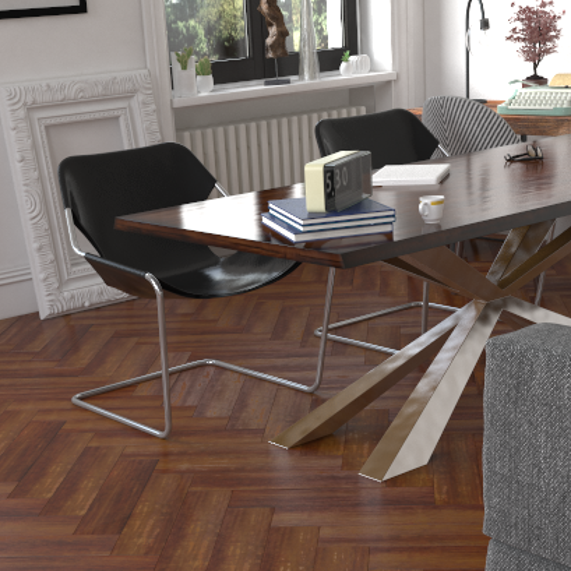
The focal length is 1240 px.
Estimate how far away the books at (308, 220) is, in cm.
328.9
